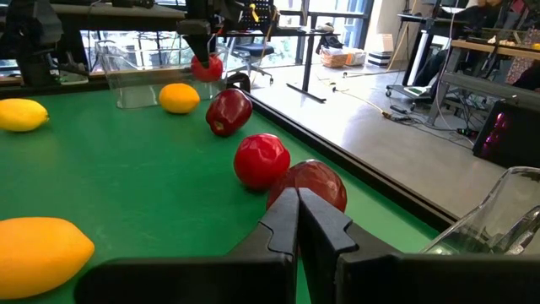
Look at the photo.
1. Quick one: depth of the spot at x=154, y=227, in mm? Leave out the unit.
280
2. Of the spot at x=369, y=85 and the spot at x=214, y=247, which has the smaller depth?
spot at x=214, y=247
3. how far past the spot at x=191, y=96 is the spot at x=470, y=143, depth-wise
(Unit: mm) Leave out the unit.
2122
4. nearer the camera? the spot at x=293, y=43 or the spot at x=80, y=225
spot at x=80, y=225
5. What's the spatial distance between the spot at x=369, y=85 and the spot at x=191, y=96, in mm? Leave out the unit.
4094
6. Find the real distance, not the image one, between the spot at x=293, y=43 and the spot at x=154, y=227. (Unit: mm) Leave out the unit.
4800
